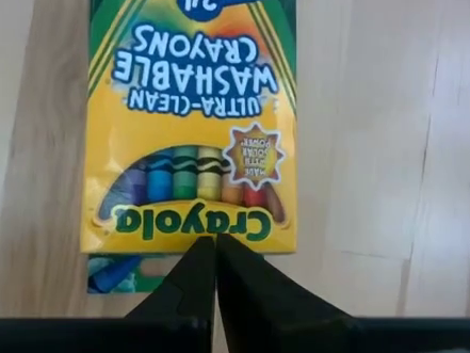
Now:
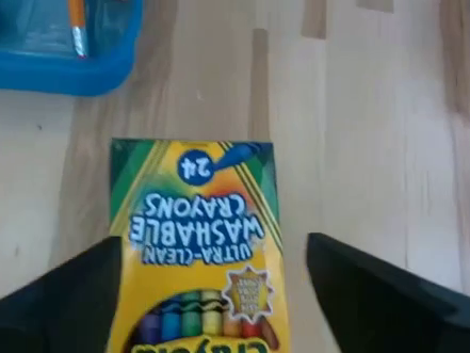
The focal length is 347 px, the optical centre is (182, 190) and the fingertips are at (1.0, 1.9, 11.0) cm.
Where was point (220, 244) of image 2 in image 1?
[224, 94]
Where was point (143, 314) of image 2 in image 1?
[125, 168]
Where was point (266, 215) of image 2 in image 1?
[282, 68]
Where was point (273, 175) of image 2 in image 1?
[293, 22]
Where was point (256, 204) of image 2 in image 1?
[271, 52]
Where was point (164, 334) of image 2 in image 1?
[151, 193]
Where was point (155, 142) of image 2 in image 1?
out of view
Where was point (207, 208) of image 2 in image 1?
[210, 50]
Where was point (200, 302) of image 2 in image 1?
[197, 160]
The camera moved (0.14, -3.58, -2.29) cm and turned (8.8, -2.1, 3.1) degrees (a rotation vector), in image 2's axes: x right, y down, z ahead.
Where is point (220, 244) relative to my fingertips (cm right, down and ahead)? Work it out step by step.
Same point in image 1: (224, 94)
Lens distortion: small
Corrected for the turn = (224, 94) rotated by (-8.8, 2.1, -3.1) degrees = (232, 147)
Parallax in y = 147 - 244 = -97 px
Pixels from centre = 147 - 190 = -43 px
Depth = (focal length × move down - pixels from centre × move ahead) / parallax = (347 × (-3.58) - (-43) × (-2.29)) / (-97) = (-1242.26 - 98.47) / (-97) = -1340.73 / (-97) = 13.8 cm
Right of the camera = (x - centre x) × depth / focal length = (220 - 182) × 13.8 / 347 = 1.5 cm
Down from the camera = (y - centre y) × depth / focal length = (244 - 190) × 13.8 / 347 = 2.1 cm
From the fingertips = (right, down, depth) - fingertips = (1.5, 2.1, 13.8) - (1.0, 1.9, 11.0) = (0.5, 0.2, 2.8) cm
Between the fingers? no
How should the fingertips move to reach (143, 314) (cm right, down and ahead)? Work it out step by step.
Same point in image 1: (125, 168)
Lens distortion: small
Corrected for the turn = (125, 168) rotated by (-8.8, 2.1, -3.1) degrees = (138, 224)
Parallax in y = 224 - 314 = -90 px
Pixels from centre = 224 - 190 = 34 px
Depth = (focal length × move down - pixels from centre × move ahead) / parallax = (347 × (-3.58) - 34 × (-2.29)) / (-90) = (-1242.26 - (-77.86)) / (-90) = -1164.4 / (-90) = 12.9 cm
Right of the camera = (x - centre x) × depth / focal length = (143 - 182) × 12.9 / 347 = -1.4 cm
Down from the camera = (y - centre y) × depth / focal length = (314 - 190) × 12.9 / 347 = 4.6 cm
From the fingertips = (right, down, depth) - fingertips = (-1.4, 4.6, 12.9) - (1.0, 1.9, 11.0) = (-2.4, 2.7, 1.9) cm
Between the fingers? no
